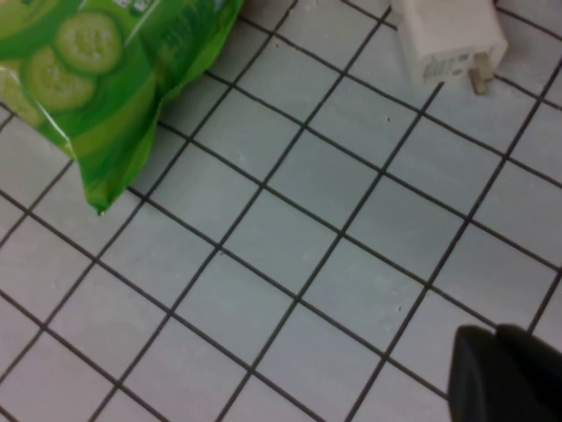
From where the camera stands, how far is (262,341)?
0.833 feet

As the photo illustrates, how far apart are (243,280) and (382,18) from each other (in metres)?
0.170

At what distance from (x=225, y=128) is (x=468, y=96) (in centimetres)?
13.2

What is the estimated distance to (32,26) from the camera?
0.253m

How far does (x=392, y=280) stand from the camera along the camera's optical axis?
0.259 m

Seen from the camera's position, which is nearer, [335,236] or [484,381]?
[484,381]

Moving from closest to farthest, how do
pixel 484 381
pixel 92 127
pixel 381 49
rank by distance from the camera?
pixel 484 381, pixel 92 127, pixel 381 49

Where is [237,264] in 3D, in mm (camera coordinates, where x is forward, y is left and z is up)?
(267, 20, -20)

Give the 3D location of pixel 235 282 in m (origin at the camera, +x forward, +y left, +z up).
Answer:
(0.264, 0.021, -0.029)

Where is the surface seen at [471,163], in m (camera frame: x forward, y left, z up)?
(0.275, -0.099, 0.030)

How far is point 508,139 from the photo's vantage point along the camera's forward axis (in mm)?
278

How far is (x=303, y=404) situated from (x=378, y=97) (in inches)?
6.46

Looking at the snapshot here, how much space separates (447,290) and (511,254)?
36 mm

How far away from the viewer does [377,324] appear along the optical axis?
252mm

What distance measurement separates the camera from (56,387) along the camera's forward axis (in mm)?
254

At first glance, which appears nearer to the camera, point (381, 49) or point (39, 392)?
point (39, 392)

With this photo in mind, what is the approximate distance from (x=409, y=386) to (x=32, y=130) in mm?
240

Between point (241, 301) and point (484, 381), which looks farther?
point (241, 301)

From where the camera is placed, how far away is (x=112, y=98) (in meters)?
0.250

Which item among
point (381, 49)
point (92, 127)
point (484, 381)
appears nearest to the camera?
point (484, 381)

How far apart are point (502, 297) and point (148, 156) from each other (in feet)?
0.629

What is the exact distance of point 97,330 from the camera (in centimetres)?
26.1

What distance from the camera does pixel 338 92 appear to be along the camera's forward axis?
11.57 inches
